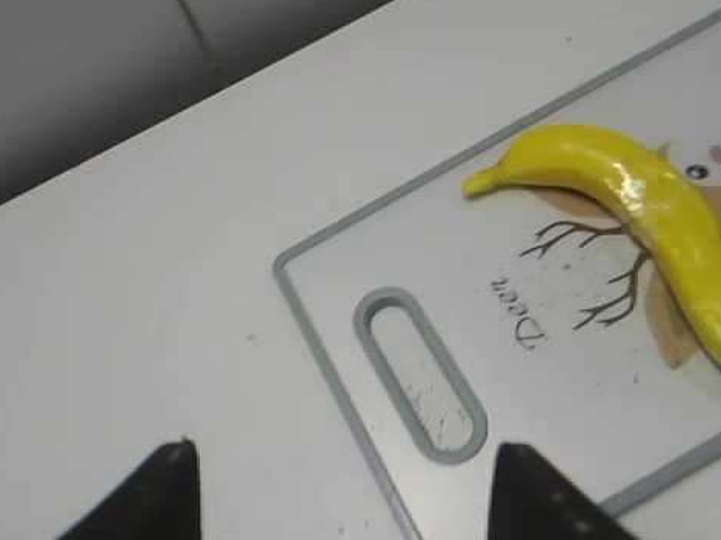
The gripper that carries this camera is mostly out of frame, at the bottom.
Q1. How far ahead along the tool axis is the board at 449,246 from the TCP? I need it in m.
A1. 0.345 meters

Q2. The board at 449,246, relative to the gripper: left side or right side?
A2. Right

